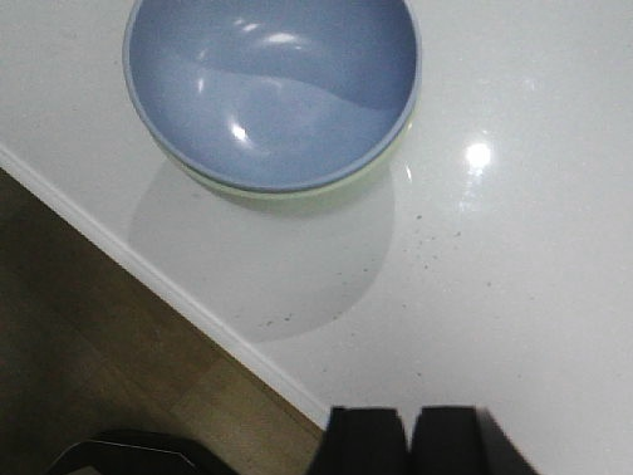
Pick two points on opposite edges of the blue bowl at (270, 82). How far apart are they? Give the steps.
Physical span ≈ 12.5 cm
Edges: (131, 98), (413, 98)
Span in the image = 413 - 131 = 282 px
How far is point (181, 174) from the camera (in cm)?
34.4
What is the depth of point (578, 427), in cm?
30.3
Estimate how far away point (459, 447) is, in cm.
10.0
